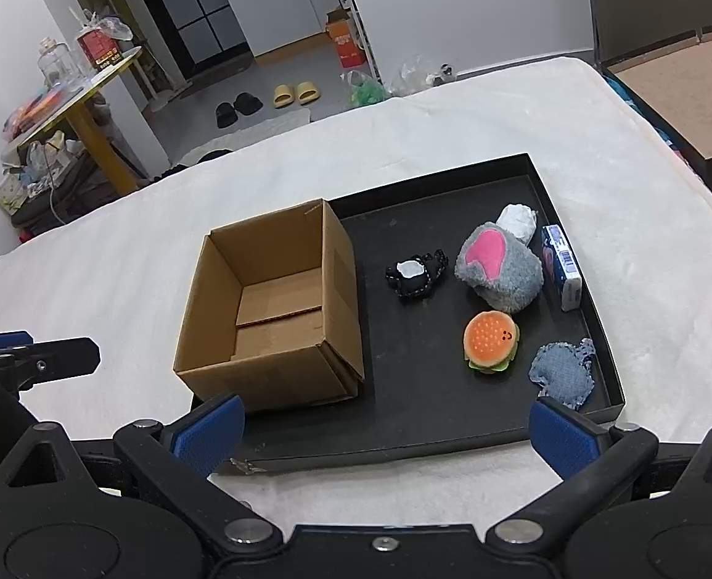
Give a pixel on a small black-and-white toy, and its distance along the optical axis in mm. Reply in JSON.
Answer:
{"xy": [413, 273], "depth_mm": 483}

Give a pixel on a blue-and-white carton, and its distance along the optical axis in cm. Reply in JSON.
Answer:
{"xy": [560, 265], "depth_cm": 39.3}

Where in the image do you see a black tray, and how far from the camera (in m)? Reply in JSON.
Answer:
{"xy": [434, 436], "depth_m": 0.383}

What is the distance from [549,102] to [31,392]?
98.5 centimetres

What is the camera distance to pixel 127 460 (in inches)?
2.98

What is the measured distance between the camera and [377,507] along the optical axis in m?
0.36

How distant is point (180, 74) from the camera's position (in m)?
3.02

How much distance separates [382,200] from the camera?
594 mm

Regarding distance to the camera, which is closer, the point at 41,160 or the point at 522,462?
the point at 522,462

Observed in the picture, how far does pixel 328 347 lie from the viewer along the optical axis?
1.206ft

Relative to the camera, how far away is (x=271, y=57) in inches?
102.96

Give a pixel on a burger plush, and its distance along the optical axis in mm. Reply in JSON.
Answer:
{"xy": [489, 342], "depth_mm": 392}

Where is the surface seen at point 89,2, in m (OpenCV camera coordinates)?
(-1.941, -2.016, 2.391)

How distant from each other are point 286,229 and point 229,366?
192mm

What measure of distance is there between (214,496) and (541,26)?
1.89 metres

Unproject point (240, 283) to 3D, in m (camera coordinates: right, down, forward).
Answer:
(-0.143, -0.008, 0.558)

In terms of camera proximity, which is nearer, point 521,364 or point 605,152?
point 521,364

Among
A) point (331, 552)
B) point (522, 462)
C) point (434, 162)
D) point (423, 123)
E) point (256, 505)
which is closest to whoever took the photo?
point (331, 552)

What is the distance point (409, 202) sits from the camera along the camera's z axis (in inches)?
23.26

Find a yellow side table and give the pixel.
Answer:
[83, 108]

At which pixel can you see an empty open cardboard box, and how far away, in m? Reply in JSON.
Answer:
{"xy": [267, 305], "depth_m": 0.534}

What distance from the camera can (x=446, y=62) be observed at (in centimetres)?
160.1

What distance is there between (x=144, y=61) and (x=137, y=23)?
1.037 feet
